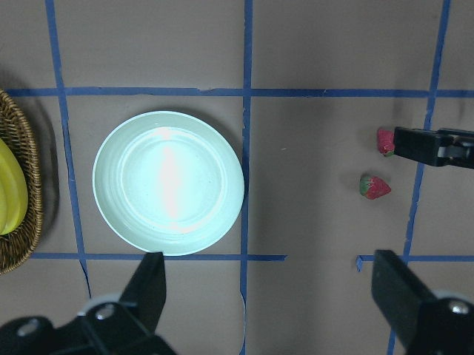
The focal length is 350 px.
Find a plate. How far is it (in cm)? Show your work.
Pixel: (168, 177)
Edge pixels: (92, 183), (243, 183)
Span in pixels = 243 - 92 = 151 px
Real span ~ 19.6 cm
Distance from the camera = focal length * real span / span in pixels = 350 * 19.6 / 151 = 45.4 cm
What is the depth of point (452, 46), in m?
0.43
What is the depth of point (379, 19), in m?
0.42
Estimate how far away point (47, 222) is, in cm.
49.2
